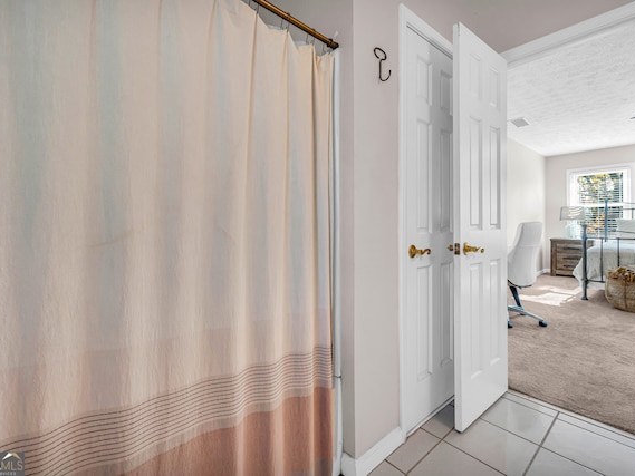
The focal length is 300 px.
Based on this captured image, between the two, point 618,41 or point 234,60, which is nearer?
point 234,60

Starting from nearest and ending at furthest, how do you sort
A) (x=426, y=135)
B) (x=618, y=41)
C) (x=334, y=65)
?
(x=334, y=65), (x=426, y=135), (x=618, y=41)

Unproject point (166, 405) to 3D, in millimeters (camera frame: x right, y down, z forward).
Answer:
(-457, 505, 901)

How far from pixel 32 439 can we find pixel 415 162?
175 centimetres

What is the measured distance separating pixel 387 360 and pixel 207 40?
150cm

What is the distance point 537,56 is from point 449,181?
952 millimetres

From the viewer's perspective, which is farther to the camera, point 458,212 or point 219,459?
point 458,212

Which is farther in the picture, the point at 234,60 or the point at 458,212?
the point at 458,212

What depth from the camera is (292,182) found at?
119 cm

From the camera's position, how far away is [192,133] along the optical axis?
94cm

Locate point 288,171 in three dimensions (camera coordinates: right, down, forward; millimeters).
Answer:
(-116, -263, 1184)

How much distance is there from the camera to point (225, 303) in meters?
1.01

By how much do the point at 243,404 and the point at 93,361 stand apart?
500mm

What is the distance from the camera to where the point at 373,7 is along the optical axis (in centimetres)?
137

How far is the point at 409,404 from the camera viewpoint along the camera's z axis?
1585 mm

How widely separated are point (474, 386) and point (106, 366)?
1740mm

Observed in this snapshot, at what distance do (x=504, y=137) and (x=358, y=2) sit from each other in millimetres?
1218

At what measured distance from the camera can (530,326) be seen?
317cm

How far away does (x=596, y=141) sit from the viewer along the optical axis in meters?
5.62

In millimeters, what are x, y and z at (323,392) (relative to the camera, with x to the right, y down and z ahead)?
(21, 663, 1294)

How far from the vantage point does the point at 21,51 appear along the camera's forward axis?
2.26 feet

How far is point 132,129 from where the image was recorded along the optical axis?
84 centimetres

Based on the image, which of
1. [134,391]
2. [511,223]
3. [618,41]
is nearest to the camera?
[134,391]
